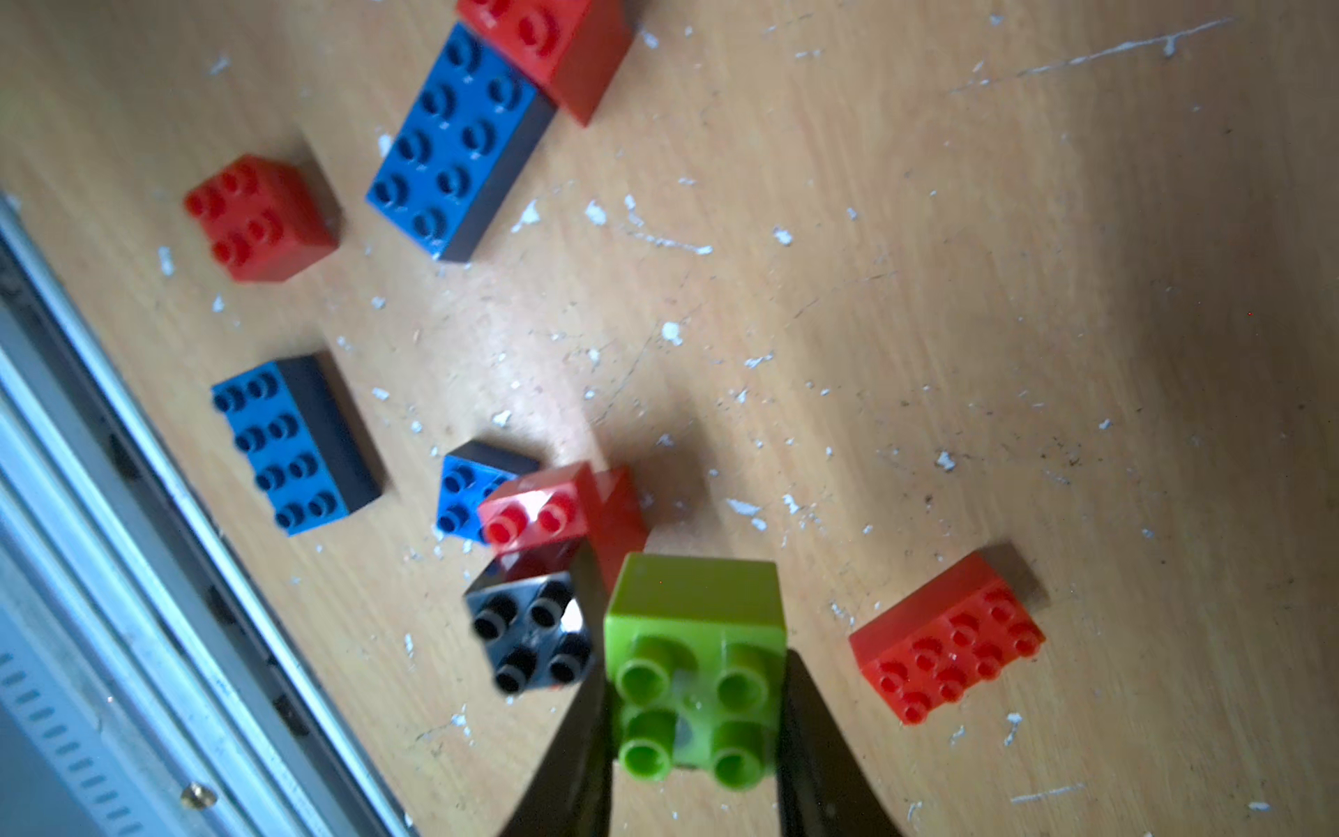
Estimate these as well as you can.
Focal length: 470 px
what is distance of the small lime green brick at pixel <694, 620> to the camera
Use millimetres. 81 millimetres
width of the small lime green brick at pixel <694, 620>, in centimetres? 3.1 centimetres
